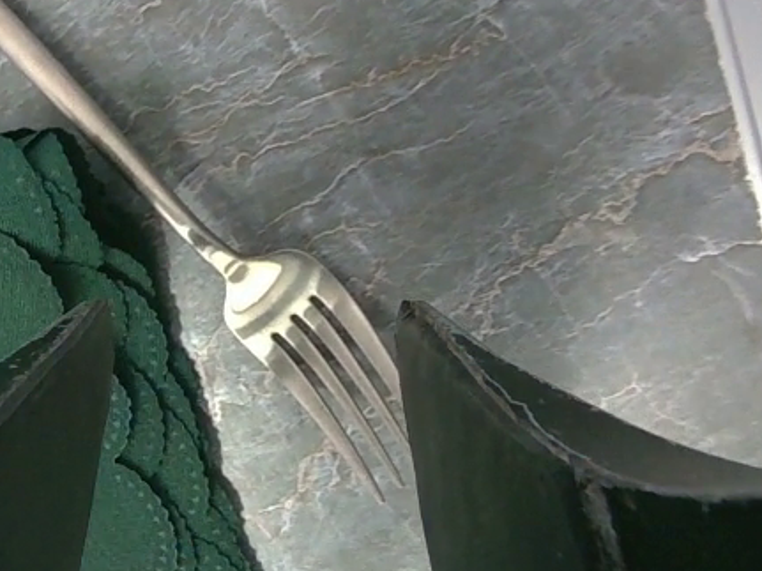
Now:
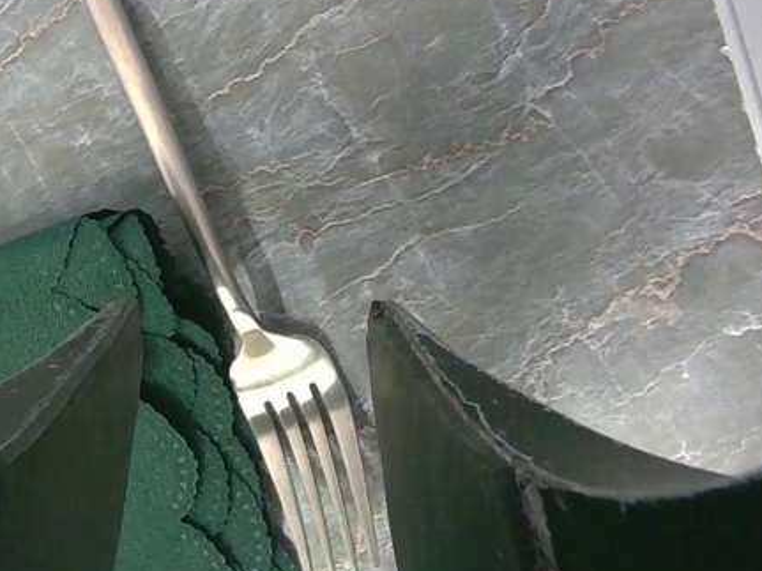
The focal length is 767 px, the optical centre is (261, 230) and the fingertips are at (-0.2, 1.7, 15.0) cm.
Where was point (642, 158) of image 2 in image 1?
[599, 72]
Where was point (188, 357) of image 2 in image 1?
[118, 290]
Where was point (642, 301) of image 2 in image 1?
[596, 226]
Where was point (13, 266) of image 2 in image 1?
out of view
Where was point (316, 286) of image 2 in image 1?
[255, 213]
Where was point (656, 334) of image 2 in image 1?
[609, 261]
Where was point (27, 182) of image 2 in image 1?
out of view
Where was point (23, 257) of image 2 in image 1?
out of view
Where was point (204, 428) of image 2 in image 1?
[137, 365]
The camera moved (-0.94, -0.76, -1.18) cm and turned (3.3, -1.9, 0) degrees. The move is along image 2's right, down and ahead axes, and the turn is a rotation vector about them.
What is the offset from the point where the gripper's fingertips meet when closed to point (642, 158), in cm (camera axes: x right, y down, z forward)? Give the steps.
Same point in image 1: (599, 72)
Lens distortion: small
Without the rotation = (599, 72) rotated by (-3.3, 1.9, 0) degrees = (626, 116)
Parallax in y = 116 - 158 = -42 px
Pixels from centre = 116 - 230 = -114 px
Depth = (focal length × move down - pixels from centre × move ahead) / parallax = (767 × (-0.76) - (-114) × (-1.18)) / (-42) = (-582.92 - 134.52) / (-42) = -717.44 / (-42) = 17.1 cm
Right of the camera = (x - centre x) × depth / focal length = (642 - 261) × 17.1 / 767 = 8.5 cm
Down from the camera = (y - centre y) × depth / focal length = (158 - 230) × 17.1 / 767 = -1.6 cm
Offset = (right, down, depth) - fingertips = (8.5, -1.6, 17.1) - (-0.2, 1.7, 15.0) = (8.7, -3.3, 2.1) cm
Is that point where the fingertips would close? no
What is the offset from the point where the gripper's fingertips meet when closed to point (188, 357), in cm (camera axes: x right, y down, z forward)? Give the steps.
Same point in image 1: (118, 290)
Lens distortion: small
Without the rotation = (118, 290) rotated by (-3.3, 1.9, 0) degrees = (143, 334)
Parallax in x = 143 - 188 = -45 px
Pixels from centre = 143 - 261 = -118 px
Depth = (focal length × move right - pixels from centre × move ahead) / parallax = (767 × (-0.94) - (-118) × (-1.18)) / (-45) = (-720.98 - 139.24) / (-45) = -860.22 / (-45) = 19.1 cm
Right of the camera = (x - centre x) × depth / focal length = (188 - 261) × 19.1 / 767 = -1.8 cm
Down from the camera = (y - centre y) × depth / focal length = (357 - 230) × 19.1 / 767 = 3.2 cm
Offset = (right, down, depth) - fingertips = (-1.8, 3.2, 19.1) - (-0.2, 1.7, 15.0) = (-1.6, 1.5, 4.1) cm
Is that point where the fingertips would close? no
